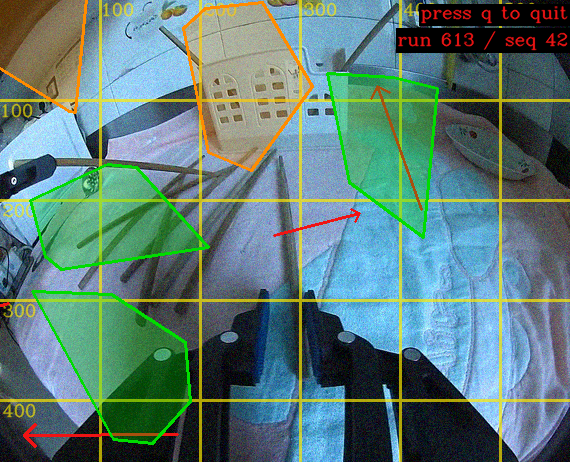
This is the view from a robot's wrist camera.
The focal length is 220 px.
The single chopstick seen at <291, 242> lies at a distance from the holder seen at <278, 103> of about 188mm.
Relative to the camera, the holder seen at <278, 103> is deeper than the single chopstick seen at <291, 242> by 72mm.
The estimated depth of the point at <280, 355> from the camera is 109mm.
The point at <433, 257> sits 136mm from the camera.
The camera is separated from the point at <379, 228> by 163mm.
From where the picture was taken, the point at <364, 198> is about 191mm away.
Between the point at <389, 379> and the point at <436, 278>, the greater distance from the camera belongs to the point at <436, 278>.
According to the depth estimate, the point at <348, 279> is 137mm from the camera.
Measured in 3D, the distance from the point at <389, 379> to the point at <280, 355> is 64mm.
